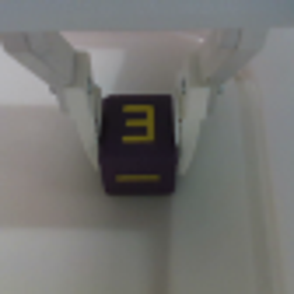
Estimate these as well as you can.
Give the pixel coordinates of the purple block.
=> (145,155)
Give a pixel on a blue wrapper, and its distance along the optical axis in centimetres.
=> This photo doesn't show any blue wrapper.
